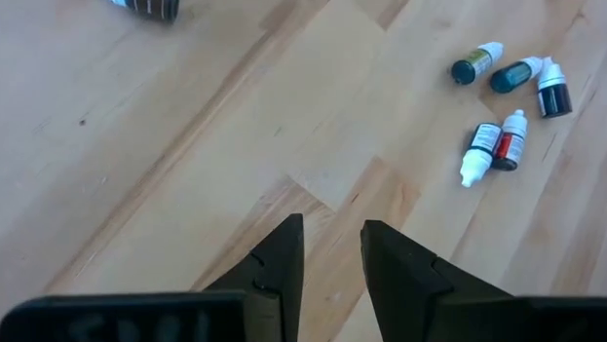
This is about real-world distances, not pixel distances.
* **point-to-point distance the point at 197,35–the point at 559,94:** 27.2 cm
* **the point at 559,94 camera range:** 24.4 cm
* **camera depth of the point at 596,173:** 26.7 cm
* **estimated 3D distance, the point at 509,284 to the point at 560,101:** 14.8 cm
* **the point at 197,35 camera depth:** 18.7 cm
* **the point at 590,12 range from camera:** 29.3 cm
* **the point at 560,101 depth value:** 24.4 cm
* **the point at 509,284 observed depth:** 22.5 cm
